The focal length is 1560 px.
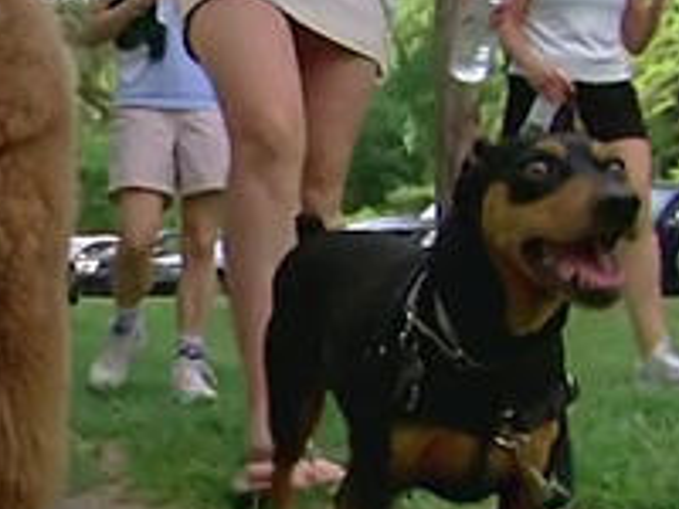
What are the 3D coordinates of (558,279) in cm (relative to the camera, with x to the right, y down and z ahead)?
(37, 4, 267)

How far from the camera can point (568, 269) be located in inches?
105

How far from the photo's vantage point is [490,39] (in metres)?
5.08

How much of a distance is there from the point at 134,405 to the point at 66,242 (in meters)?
2.51

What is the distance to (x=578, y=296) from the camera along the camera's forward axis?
2650 millimetres

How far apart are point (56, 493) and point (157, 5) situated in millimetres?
3305

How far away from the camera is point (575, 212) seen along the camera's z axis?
263cm

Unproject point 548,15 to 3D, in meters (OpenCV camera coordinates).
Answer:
(0.82, -0.95, 6.24)

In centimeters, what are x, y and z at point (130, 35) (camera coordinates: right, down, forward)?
(-89, -93, 654)

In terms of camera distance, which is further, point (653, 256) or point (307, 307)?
point (653, 256)

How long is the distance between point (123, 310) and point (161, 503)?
310 cm

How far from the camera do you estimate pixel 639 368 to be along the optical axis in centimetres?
673

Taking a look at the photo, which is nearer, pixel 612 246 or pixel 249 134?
pixel 612 246

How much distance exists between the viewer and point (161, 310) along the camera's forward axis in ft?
50.9

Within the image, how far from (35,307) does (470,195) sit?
124 cm

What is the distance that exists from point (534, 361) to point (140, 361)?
583cm

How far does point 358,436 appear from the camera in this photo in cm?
299

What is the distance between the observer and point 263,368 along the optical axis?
3.96m

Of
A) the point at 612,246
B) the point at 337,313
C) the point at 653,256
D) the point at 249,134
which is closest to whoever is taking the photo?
the point at 612,246

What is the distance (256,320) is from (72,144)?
28.8 inches

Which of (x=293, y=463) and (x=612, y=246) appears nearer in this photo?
(x=612, y=246)

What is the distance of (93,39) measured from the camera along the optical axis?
6.02 m

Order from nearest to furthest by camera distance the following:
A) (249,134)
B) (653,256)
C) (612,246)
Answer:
(612,246) → (249,134) → (653,256)
